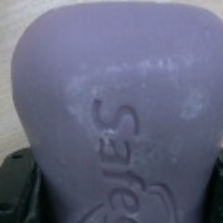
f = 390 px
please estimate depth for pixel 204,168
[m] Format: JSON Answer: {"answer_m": 0.084}
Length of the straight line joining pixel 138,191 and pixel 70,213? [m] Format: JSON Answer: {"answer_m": 0.015}
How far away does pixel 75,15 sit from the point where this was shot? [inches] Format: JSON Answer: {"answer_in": 3.1}
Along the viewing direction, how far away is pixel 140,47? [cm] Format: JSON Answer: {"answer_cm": 7.3}
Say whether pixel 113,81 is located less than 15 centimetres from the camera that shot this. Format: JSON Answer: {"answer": true}
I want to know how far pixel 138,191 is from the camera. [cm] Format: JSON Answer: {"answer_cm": 7.8}
